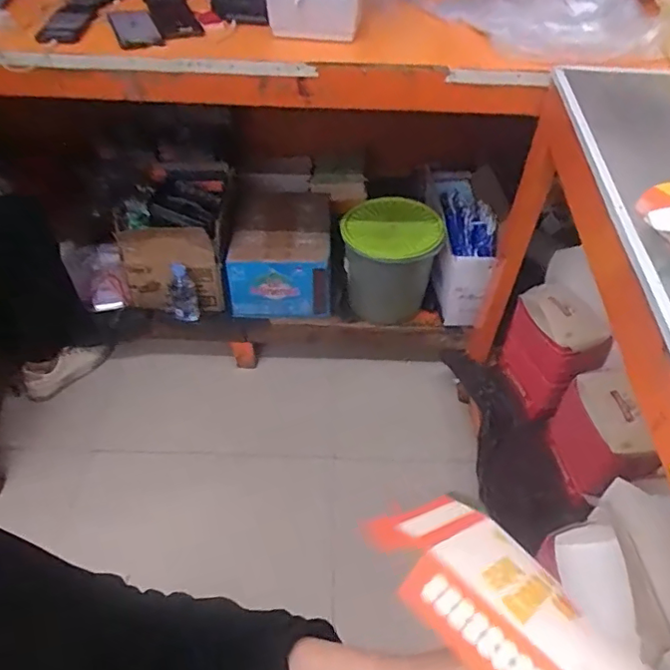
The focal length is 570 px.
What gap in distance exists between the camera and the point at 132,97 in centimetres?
100.1

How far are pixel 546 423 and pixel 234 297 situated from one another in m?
0.770

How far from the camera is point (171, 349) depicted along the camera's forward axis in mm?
1491

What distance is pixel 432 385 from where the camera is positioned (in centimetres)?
147.4

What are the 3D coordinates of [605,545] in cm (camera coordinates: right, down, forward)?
(42.3, 32.9, 88.9)

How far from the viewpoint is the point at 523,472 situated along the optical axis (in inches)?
48.11

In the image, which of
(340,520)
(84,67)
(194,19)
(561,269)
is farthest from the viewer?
(340,520)

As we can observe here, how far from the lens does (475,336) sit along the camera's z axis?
1437 millimetres

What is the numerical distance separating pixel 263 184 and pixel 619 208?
119.5 centimetres

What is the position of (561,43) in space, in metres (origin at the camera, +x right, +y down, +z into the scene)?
(0.403, -0.518, 1.011)

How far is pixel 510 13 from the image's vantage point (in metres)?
1.119

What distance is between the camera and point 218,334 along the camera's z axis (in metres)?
1.462

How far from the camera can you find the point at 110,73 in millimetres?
958

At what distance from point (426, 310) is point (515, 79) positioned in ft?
1.933

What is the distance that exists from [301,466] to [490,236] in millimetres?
718

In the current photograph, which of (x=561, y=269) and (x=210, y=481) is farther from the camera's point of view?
(x=210, y=481)

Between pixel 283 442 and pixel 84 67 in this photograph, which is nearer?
pixel 84 67

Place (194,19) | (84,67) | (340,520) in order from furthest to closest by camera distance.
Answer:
(340,520) → (194,19) → (84,67)

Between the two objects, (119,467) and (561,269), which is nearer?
(561,269)

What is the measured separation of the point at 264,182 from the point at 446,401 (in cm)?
84.3

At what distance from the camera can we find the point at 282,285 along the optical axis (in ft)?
4.502

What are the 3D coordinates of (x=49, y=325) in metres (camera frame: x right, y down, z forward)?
(-0.717, -0.024, 1.428)

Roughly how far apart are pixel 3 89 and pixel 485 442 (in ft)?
3.839
